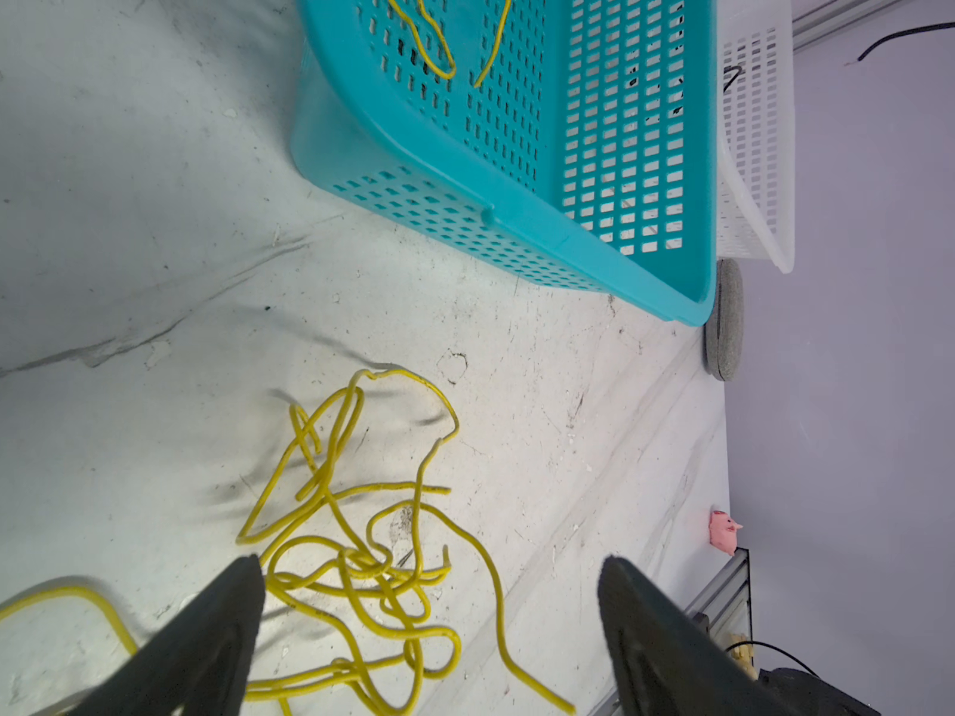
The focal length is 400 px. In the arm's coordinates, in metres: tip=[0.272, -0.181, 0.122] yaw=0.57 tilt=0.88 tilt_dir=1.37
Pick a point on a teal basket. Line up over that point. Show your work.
Teal basket: at (551, 170)
Spot straight below the gripper: (274, 502)
Offset right in the picture ≈ 0.197 m
Offset up in the picture ≈ 0.207 m
Picture right, in the arm's axes = (cos(yaw), sin(yaw)) = (cos(0.57), sin(0.57)) = (0.842, 0.540)
Picture up, in the arm's axes = (-sin(yaw), cos(yaw)) = (-0.540, 0.842)
Move = offset right × picture right + offset up × picture up = 0.197 × (0.842, 0.540) + 0.207 × (-0.540, 0.842) = (0.054, 0.281) m
Goal = tip + move = (0.272, -0.181) + (0.054, 0.281) = (0.326, 0.100) m
Length of the move = √(0.054² + 0.281²) = 0.286 m
Lined up to begin with (within 0.02 m)? 0.286 ≥ 0.02, so no
